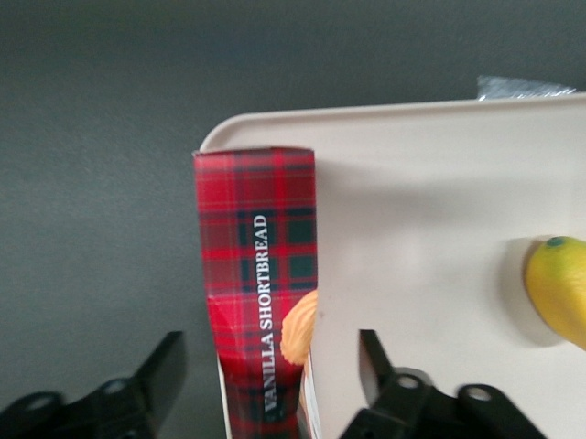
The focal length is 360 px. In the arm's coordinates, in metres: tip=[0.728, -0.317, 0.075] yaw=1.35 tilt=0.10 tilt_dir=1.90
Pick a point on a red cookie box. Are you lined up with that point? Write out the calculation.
Red cookie box: at (261, 301)
Going straight down, the gripper lands at: (269, 337)
Gap right in the picture ≈ -0.003 m
Gap up in the picture ≈ 0.032 m
Picture right, in the arm's axes = (cos(yaw), sin(yaw)) = (cos(1.35), sin(1.35)) = (0.219, 0.976)
Picture up, in the arm's axes = (-sin(yaw), cos(yaw)) = (-0.976, 0.219)
Move = gap right · picture right + gap up · picture up = -0.003 · (0.219, 0.976) + 0.032 · (-0.976, 0.219) = (-0.032, 0.004) m
Target = tip + move = (0.728, -0.317) + (-0.032, 0.004) = (0.696, -0.313) m
Length of the move = √((-0.032)² + 0.004²) = 0.032 m
Lined up (within 0.02 m)? 0.032 ≥ 0.02, so no
